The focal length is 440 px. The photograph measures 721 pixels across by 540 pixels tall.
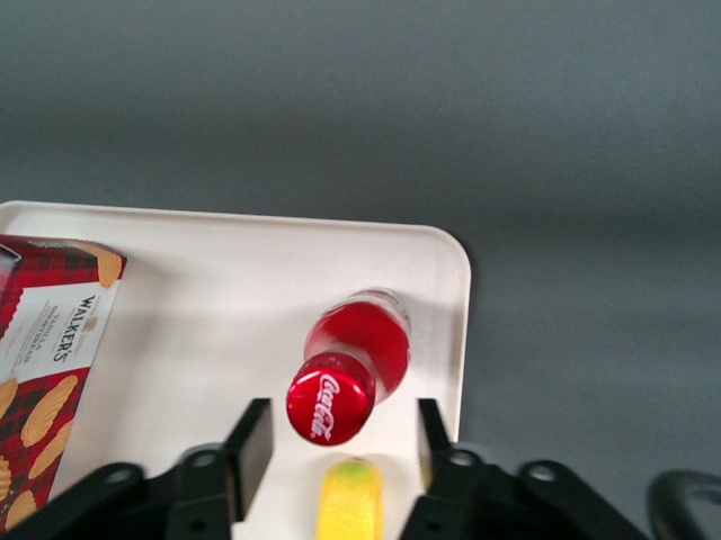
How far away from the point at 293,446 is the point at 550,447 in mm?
189

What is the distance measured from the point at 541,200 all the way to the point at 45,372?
0.365 meters

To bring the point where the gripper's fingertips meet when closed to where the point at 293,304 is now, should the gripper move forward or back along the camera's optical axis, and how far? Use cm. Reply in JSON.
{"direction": "forward", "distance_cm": 17.6}

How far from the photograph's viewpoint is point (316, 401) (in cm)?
14.0

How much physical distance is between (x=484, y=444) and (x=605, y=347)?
0.113 meters

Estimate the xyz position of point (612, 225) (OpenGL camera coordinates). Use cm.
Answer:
(18.0, 3.3, -31.5)

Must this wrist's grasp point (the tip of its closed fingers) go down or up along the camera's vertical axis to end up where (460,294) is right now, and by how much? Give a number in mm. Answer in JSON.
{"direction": "up", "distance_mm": 36}

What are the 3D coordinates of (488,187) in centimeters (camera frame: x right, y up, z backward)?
(9.1, 6.2, -32.3)

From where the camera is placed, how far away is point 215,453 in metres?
0.112

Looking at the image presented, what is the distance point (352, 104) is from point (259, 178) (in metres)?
0.091

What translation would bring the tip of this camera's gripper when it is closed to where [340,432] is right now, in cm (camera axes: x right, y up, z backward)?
(0.2, 0.1, 1.5)

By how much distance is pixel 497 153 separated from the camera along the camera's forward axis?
0.323 metres

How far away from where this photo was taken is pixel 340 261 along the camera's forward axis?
32.9 centimetres

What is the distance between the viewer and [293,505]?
0.324 m

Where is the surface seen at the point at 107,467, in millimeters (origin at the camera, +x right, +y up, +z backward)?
(-64, -49, -106)

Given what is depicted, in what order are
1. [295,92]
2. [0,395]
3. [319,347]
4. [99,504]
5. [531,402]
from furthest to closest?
[295,92] → [531,402] → [0,395] → [319,347] → [99,504]

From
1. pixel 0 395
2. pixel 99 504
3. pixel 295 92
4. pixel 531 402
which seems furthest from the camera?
pixel 295 92

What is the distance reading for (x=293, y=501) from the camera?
32.4 centimetres

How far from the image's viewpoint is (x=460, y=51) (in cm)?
32.7

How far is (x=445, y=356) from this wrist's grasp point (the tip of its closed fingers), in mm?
178

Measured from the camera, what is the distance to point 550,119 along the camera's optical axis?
0.320 meters

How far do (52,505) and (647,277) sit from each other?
1.155 feet

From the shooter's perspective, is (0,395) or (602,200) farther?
(602,200)

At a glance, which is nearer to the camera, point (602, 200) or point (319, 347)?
point (319, 347)

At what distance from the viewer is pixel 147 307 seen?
0.340 m

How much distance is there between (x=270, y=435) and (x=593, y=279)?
0.261m

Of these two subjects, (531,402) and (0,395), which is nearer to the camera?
(0,395)
